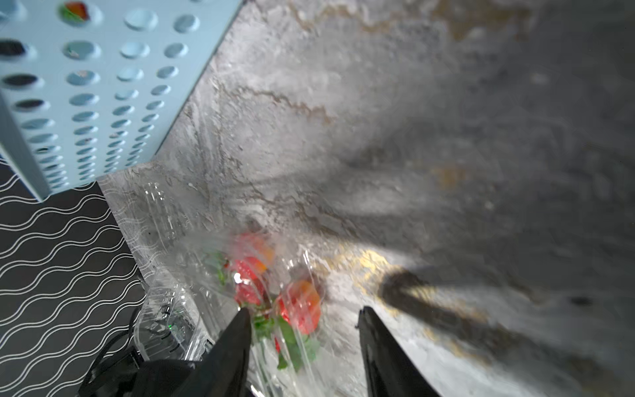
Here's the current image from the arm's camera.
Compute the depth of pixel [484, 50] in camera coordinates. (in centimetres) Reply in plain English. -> Along the camera's viewing axis, pixel [484, 50] is 5.5cm out.
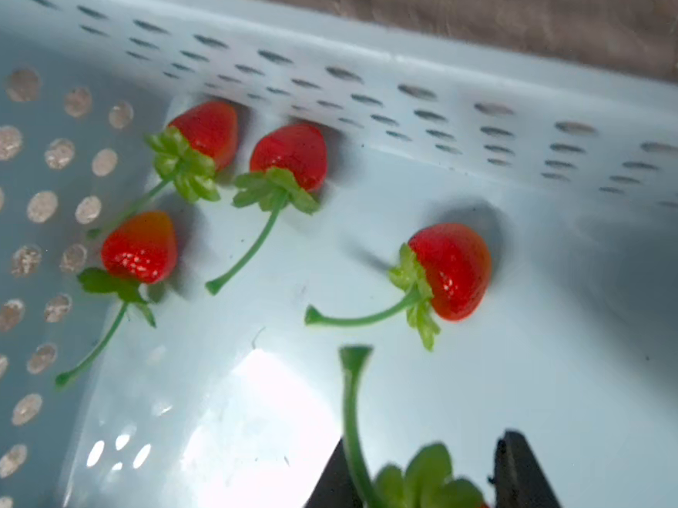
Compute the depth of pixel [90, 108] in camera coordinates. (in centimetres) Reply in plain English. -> Along the camera's viewing axis, pixel [90, 108] is 17.1cm out.
